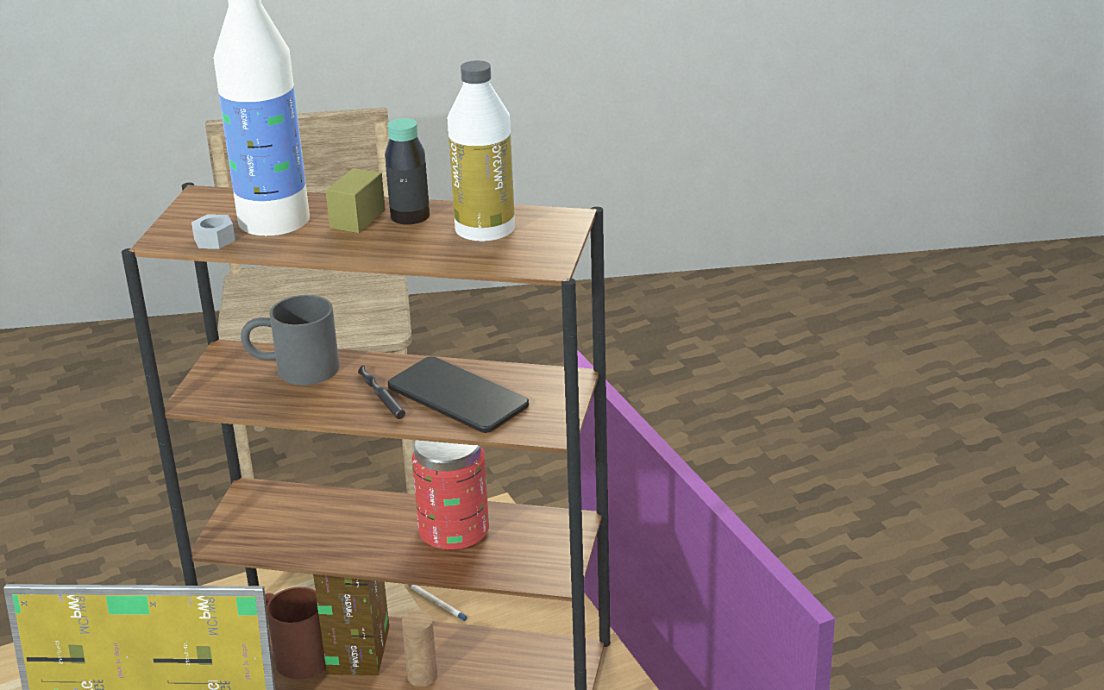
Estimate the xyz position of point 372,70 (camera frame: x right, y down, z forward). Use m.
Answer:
(-0.488, -0.745, 4.343)

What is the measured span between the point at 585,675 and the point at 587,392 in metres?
0.333

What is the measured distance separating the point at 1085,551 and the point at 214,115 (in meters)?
2.499

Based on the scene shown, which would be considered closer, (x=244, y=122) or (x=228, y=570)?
(x=244, y=122)

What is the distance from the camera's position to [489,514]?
191.6 centimetres

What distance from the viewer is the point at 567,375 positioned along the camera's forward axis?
5.321 feet

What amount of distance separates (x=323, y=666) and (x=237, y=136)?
0.708 meters

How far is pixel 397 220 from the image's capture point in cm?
169.1

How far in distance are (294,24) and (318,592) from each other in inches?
103.93

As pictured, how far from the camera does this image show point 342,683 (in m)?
1.964

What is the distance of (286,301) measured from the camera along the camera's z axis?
1.814 meters

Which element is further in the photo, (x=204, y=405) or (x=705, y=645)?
(x=705, y=645)

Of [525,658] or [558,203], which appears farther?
[558,203]

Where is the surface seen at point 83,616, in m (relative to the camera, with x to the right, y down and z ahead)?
(-0.543, 0.314, 1.856)

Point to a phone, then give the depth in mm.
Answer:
(458, 394), 1758 mm

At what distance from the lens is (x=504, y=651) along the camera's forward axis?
2.004m

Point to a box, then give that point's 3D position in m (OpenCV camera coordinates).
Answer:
(352, 624), at (-0.241, 0.337, 1.932)

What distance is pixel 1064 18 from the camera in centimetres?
450.6

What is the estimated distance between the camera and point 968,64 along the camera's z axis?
454.3cm
